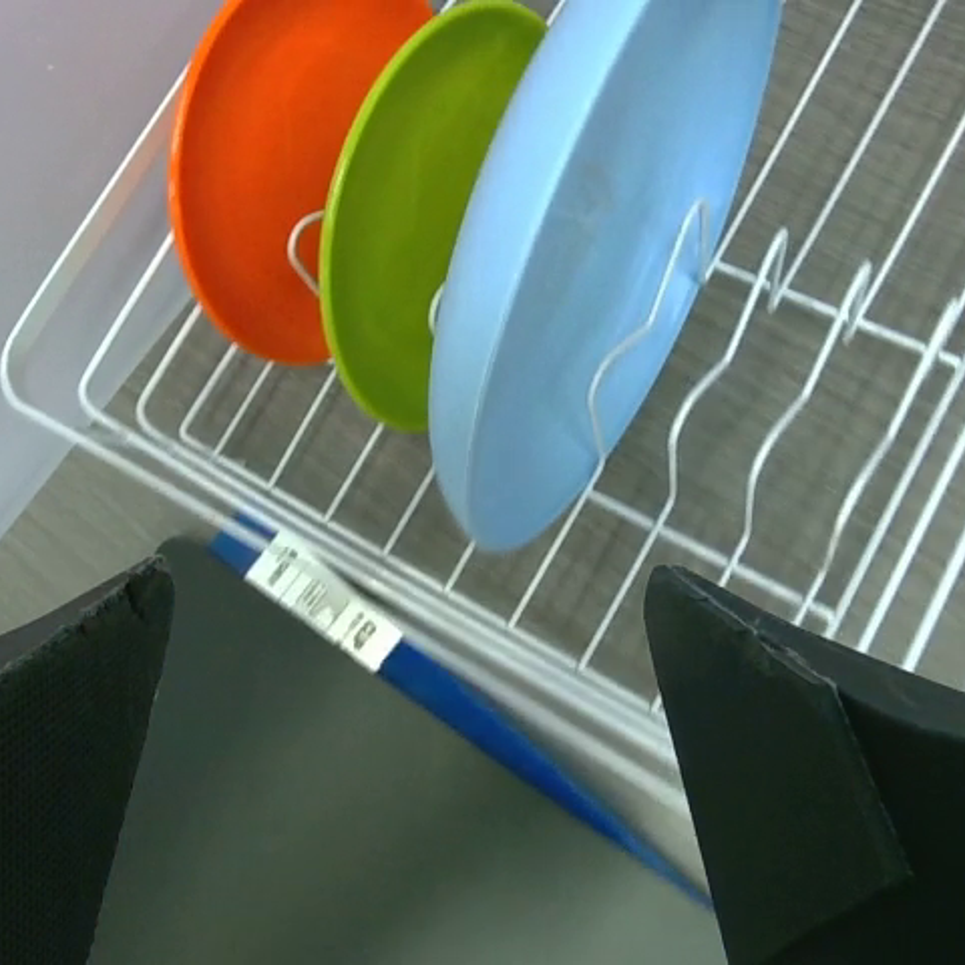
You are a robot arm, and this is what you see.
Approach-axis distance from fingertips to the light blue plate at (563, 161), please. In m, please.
About 0.069 m.
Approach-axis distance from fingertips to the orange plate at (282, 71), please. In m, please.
About 0.192 m.
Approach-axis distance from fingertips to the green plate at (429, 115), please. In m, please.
About 0.170 m.
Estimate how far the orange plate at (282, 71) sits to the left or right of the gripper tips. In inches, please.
Left by 1.8 in.
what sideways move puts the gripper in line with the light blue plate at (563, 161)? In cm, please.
Right by 3.0 cm.
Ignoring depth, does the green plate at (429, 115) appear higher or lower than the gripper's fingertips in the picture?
Higher.
